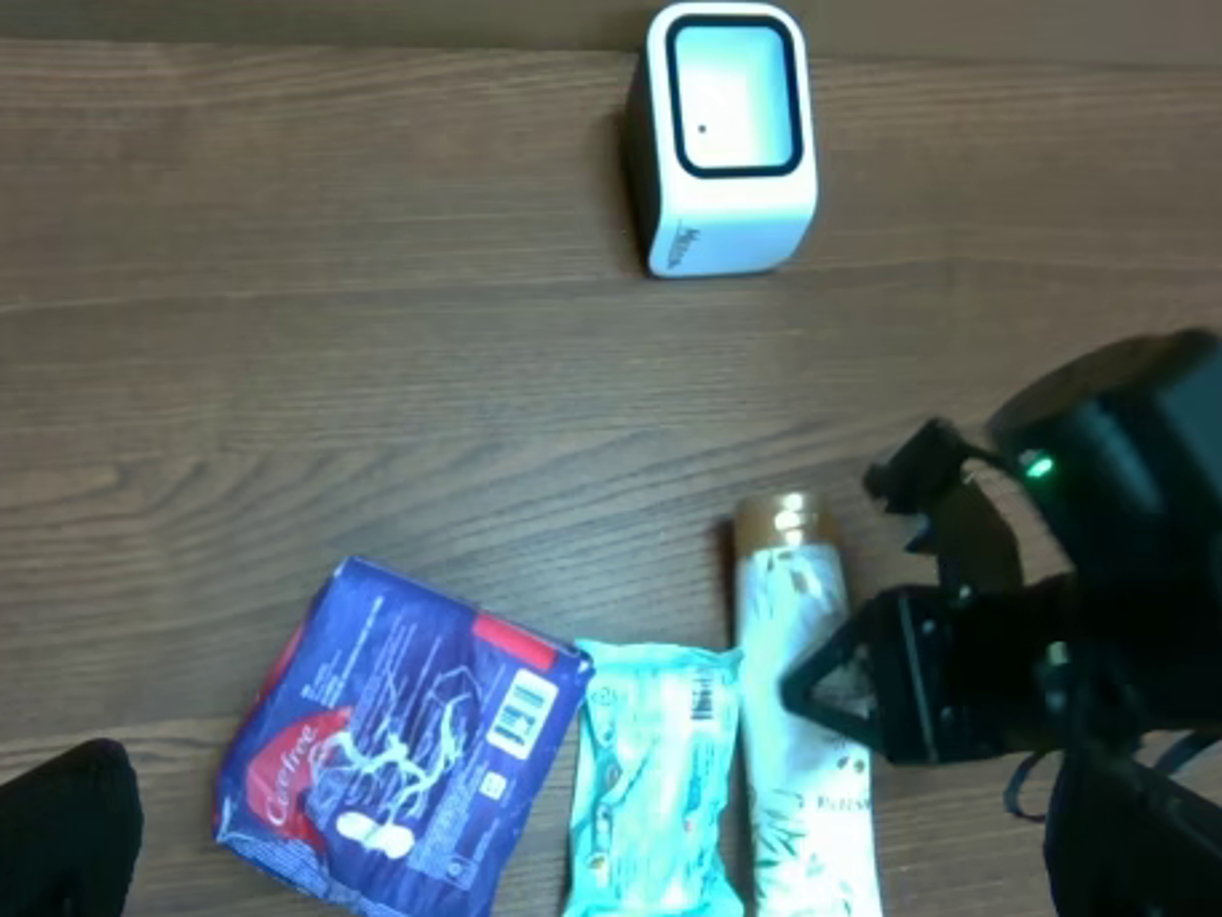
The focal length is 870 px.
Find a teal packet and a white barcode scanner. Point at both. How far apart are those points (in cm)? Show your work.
Teal packet: pixel (661, 709), depth ≈ 40.1 cm
White barcode scanner: pixel (720, 102), depth ≈ 45.0 cm
Offset in the image plane ≈ 30.4 cm
Depth offset = 45.0 - 40.1 = 4.9 cm
Total distance = √(offset in the image plane² + depth offset²) = √(30.4² + 4.9²) = 30.8 cm
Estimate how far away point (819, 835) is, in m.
0.388
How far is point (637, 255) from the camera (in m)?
0.503
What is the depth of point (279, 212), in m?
0.470
